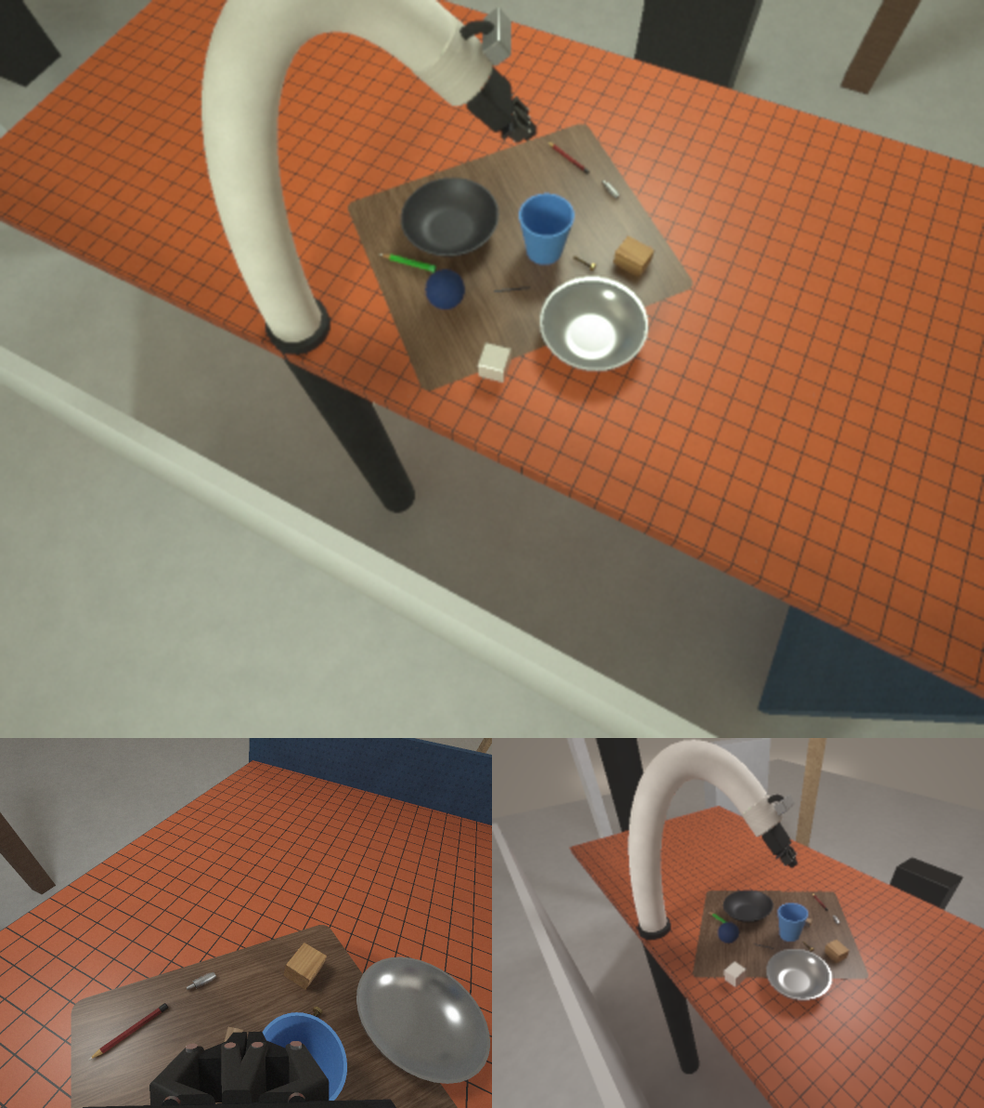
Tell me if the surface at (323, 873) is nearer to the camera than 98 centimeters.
Yes.

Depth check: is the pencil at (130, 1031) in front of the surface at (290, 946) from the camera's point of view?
Yes.

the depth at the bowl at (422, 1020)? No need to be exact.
Roughly 31 centimeters.

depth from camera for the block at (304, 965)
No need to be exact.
Roughly 33 centimeters.

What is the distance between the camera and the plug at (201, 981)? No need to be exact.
Roughly 34 centimeters.

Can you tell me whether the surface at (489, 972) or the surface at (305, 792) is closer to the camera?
The surface at (489, 972).

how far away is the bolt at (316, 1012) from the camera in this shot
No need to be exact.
Roughly 31 centimeters.

